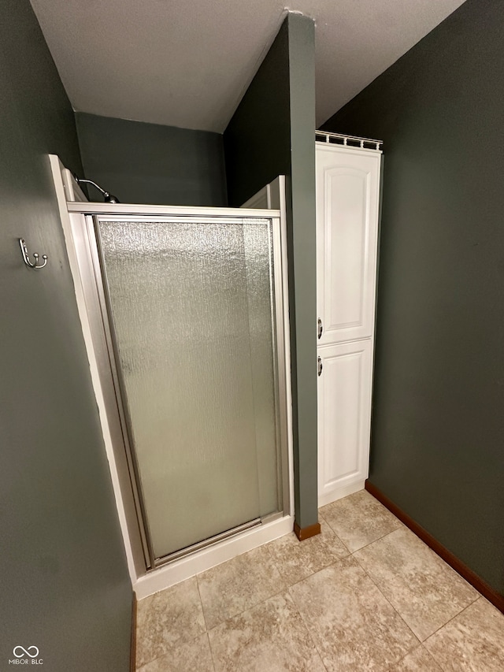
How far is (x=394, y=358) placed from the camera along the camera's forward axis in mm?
1600

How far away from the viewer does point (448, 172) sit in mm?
1215

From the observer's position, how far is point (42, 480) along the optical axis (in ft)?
2.03

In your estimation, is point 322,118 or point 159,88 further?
point 322,118

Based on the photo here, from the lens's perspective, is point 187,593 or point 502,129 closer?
point 502,129

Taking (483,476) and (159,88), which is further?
(159,88)

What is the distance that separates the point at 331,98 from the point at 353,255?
1007mm

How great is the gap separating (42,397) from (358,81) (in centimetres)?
208

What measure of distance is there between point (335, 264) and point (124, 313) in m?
1.09

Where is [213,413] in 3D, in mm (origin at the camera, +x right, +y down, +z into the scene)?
(-192, 388, 1375)

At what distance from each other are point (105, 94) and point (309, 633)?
9.27 ft

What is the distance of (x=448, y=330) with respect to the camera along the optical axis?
4.23ft

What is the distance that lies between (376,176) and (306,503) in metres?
1.87

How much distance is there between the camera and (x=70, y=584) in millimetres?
682

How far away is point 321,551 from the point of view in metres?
1.50

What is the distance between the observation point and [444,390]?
134 centimetres

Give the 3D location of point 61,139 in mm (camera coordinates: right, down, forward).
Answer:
(-849, -879, 1221)

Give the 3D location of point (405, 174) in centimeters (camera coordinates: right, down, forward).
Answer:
(79, -83, 140)

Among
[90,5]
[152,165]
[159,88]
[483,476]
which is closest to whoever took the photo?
[90,5]

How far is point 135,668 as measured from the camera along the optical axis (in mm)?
1095

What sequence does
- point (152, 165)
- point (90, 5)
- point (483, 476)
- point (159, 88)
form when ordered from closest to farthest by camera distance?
point (90, 5)
point (483, 476)
point (159, 88)
point (152, 165)

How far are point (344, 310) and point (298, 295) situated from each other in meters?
0.39

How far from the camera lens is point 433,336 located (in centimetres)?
136
